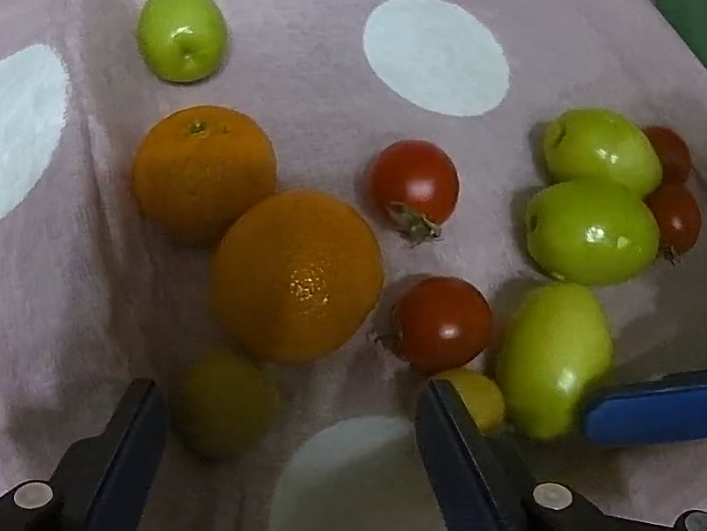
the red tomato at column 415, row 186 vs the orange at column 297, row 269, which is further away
The red tomato.
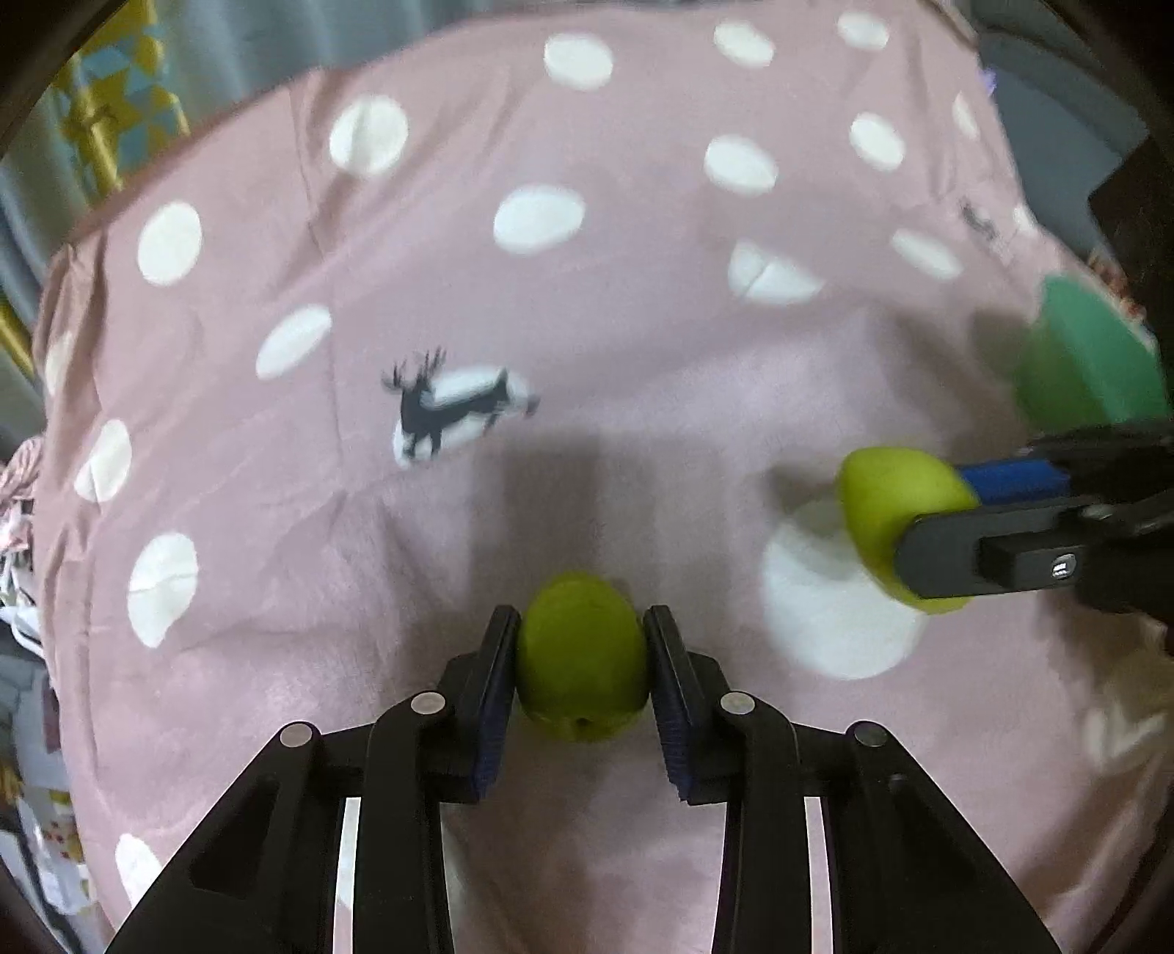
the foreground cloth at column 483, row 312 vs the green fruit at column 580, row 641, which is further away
The foreground cloth.
